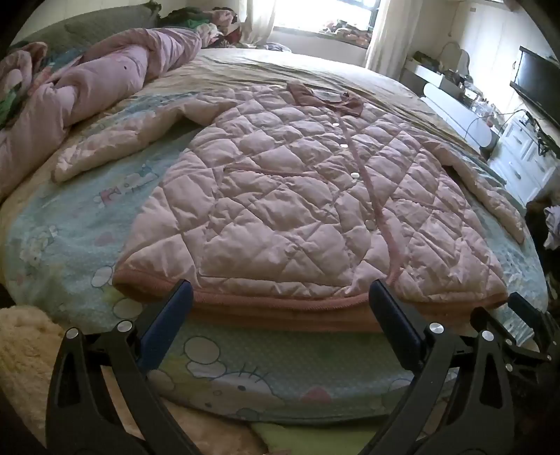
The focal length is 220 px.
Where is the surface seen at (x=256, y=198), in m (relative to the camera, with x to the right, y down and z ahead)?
(-0.025, -0.027, 0.234)

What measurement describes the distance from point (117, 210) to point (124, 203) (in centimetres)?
1.7

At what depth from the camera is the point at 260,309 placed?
164 millimetres

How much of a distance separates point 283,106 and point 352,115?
7.03 inches

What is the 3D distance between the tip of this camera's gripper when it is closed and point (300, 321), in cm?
6.2

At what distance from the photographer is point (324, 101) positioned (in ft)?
1.77

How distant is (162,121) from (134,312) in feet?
1.17

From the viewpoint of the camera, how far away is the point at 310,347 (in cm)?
18.5

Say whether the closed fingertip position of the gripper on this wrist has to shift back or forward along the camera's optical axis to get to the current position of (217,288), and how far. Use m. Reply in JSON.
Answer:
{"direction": "forward", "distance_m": 0.034}

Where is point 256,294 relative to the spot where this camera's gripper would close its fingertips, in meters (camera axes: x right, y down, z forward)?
(-0.018, 0.023, 0.036)

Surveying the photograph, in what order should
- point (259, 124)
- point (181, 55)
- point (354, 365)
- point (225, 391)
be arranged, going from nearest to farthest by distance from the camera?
1. point (225, 391)
2. point (354, 365)
3. point (259, 124)
4. point (181, 55)

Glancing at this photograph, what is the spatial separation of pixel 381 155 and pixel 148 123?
470mm

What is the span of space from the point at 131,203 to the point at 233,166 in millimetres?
168

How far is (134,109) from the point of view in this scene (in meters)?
0.49

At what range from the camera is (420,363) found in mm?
53

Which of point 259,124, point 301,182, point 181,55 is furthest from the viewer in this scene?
point 181,55

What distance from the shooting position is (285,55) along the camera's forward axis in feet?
3.93

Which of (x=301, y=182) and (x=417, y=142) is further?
(x=417, y=142)

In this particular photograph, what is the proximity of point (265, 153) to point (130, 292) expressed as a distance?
0.25m

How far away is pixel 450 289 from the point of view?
0.17m

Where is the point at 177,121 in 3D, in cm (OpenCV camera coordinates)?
(-20.7, -20.8, 36.9)

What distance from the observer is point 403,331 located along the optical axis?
0.232ft

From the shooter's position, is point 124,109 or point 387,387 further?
point 124,109

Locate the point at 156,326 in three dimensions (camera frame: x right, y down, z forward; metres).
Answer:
(-0.048, 0.041, 0.068)

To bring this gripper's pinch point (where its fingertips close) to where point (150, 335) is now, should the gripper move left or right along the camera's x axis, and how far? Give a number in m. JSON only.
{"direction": "left", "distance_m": 0.048}

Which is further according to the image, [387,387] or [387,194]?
[387,194]

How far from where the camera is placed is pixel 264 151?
310mm
